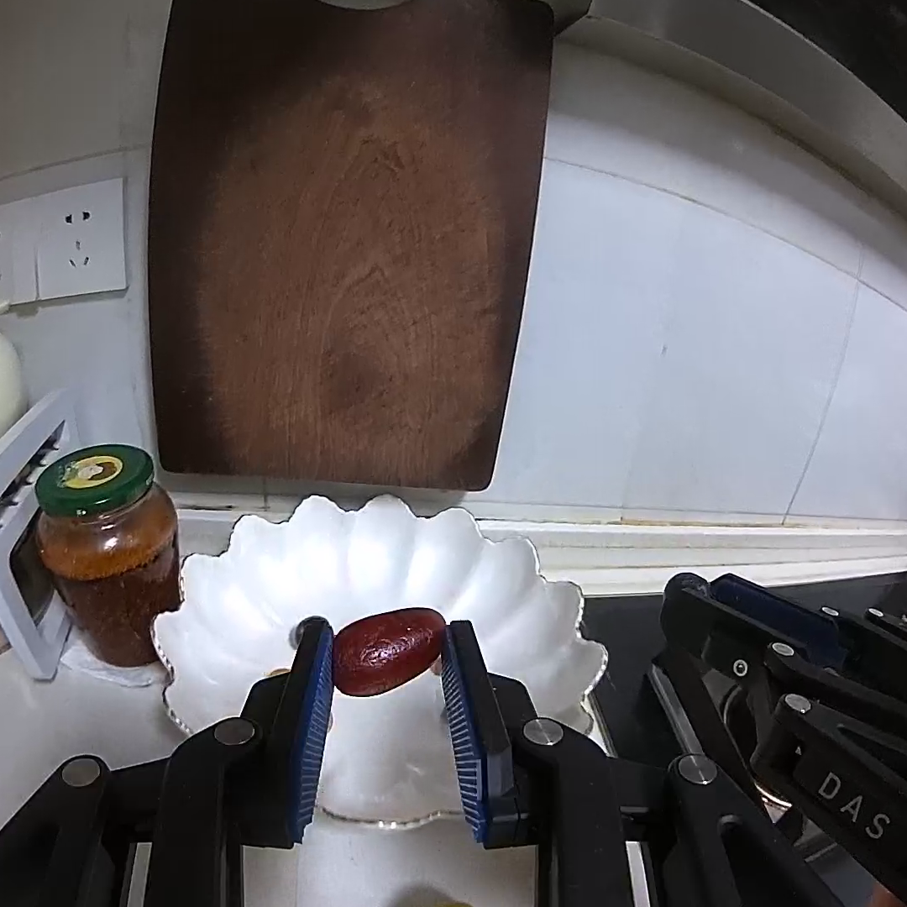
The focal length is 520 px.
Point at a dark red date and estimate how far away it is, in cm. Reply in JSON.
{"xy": [385, 651], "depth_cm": 11.9}
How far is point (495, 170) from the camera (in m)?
0.286
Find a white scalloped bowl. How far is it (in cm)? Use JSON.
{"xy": [334, 563], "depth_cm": 41.8}
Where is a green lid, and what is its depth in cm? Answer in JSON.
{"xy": [91, 480], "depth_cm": 28.5}
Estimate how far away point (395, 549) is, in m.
0.431
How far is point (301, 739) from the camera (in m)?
0.077
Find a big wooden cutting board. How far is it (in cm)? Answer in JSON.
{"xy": [343, 165], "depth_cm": 28.3}
